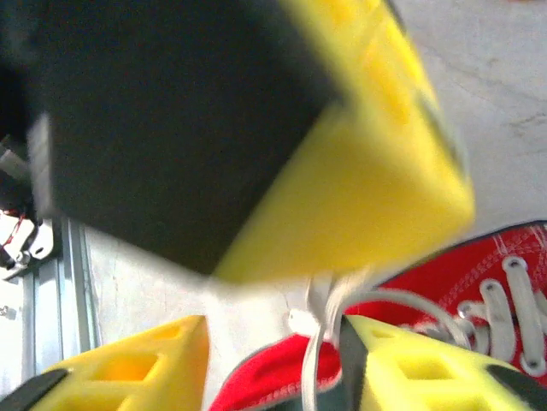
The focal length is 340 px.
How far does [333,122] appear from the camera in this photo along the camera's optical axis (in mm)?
31

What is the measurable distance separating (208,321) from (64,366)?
189 mm

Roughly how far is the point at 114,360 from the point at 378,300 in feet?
0.468

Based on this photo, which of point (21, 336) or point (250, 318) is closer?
point (250, 318)

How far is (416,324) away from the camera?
168 mm

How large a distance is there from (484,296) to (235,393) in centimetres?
13.3

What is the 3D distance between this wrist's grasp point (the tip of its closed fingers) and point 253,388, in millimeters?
97

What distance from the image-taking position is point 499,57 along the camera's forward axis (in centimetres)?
25.1

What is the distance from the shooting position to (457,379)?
61mm

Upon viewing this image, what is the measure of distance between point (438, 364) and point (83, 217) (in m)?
0.073

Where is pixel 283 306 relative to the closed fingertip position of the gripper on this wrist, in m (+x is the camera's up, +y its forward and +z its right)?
(-0.034, 0.139, 0.008)

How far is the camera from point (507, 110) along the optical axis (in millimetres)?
233

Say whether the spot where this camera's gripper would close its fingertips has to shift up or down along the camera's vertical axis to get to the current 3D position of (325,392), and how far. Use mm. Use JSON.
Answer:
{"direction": "down", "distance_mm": 53}

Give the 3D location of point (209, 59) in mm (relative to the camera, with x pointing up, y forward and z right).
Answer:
(13, 30, -5)

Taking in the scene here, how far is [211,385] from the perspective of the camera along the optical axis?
228 millimetres

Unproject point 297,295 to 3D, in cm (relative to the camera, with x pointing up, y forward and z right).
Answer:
(-6.1, 23.2, 2.0)

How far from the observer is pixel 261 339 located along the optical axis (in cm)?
22.9

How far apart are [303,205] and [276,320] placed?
0.682 ft

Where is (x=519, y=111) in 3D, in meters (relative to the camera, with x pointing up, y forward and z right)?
(0.066, 0.230, 0.173)

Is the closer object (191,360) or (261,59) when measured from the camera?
(261,59)

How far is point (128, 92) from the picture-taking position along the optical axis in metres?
0.035

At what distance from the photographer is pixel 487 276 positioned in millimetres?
169

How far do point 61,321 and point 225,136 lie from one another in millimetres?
330

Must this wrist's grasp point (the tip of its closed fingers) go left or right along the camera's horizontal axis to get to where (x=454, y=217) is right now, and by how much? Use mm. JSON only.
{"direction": "right", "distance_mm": 24}

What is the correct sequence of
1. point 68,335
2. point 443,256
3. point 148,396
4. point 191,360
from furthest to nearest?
1. point 68,335
2. point 443,256
3. point 191,360
4. point 148,396

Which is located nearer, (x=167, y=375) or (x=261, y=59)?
(x=261, y=59)

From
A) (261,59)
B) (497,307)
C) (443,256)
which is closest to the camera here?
(261,59)
